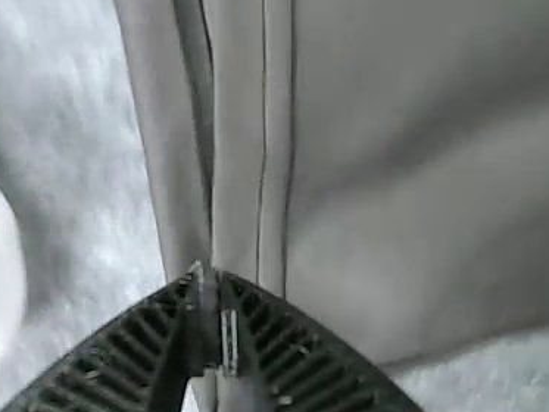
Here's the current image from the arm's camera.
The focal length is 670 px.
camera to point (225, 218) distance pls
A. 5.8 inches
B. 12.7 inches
A
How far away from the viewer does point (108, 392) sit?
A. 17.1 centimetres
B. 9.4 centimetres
B
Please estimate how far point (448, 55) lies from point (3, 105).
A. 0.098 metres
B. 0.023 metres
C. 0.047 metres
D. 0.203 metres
A
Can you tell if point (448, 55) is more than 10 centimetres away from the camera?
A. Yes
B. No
A
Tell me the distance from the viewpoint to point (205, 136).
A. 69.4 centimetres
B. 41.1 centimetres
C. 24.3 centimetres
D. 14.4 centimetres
D
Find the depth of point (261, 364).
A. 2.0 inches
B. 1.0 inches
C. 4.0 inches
C
